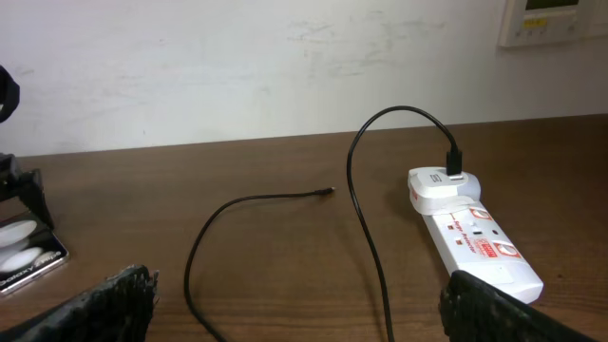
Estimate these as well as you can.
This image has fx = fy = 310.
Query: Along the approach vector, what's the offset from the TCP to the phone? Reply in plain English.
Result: Still 22.4 centimeters.
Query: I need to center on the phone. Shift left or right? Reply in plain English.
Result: The answer is left.
